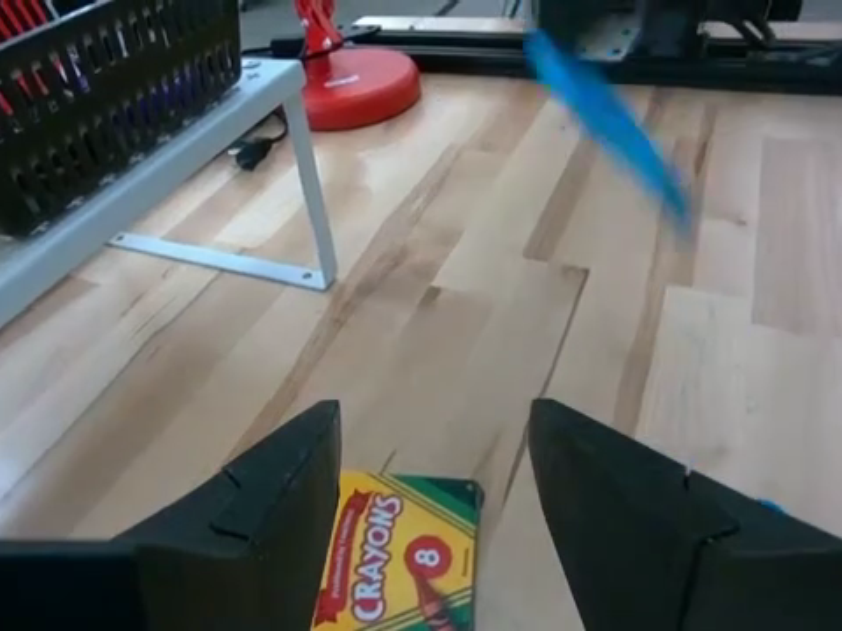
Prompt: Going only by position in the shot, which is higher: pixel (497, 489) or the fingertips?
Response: the fingertips

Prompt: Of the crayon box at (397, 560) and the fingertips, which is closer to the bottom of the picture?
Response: the crayon box at (397, 560)

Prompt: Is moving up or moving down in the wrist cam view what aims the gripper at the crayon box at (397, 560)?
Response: down

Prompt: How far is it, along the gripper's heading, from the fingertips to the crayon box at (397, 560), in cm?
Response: approximately 7.9 centimeters

